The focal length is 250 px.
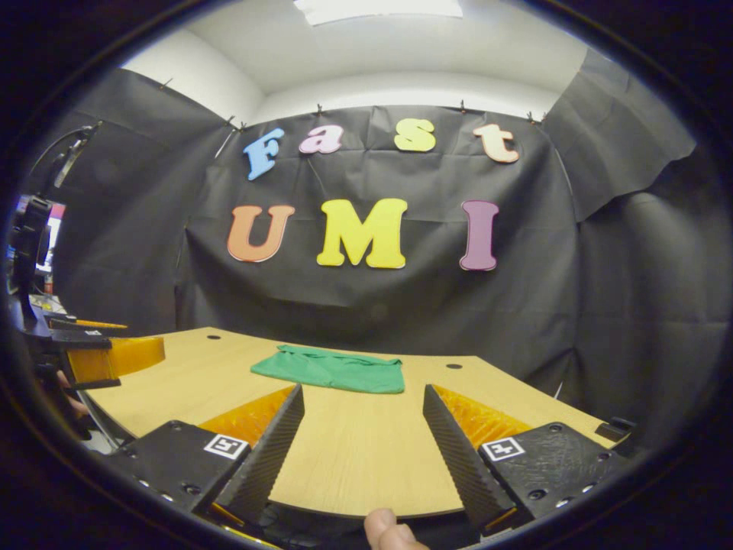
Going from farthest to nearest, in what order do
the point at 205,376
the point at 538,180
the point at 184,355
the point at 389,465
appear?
the point at 538,180, the point at 184,355, the point at 205,376, the point at 389,465

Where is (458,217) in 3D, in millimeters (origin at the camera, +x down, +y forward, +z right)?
(-257, 881, 358)

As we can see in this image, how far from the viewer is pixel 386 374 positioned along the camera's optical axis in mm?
600

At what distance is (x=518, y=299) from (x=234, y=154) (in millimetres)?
1607

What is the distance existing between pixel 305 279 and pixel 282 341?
31.0 centimetres

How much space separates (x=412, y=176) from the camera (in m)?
0.946

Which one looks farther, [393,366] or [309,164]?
[309,164]

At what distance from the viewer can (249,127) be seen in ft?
3.702

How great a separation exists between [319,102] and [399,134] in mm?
643

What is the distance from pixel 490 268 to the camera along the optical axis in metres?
0.844

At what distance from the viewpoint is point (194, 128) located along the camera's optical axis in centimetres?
83.0

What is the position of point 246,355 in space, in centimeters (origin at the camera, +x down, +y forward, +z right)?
(27.0, 62.8, -35.9)

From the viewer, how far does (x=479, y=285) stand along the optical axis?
33.72 inches

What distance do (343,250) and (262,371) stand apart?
0.594 metres

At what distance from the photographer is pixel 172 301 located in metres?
0.849

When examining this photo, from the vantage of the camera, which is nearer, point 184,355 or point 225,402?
point 225,402

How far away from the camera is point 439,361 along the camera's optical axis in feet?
2.495

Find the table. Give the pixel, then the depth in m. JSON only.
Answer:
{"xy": [365, 451], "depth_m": 0.259}
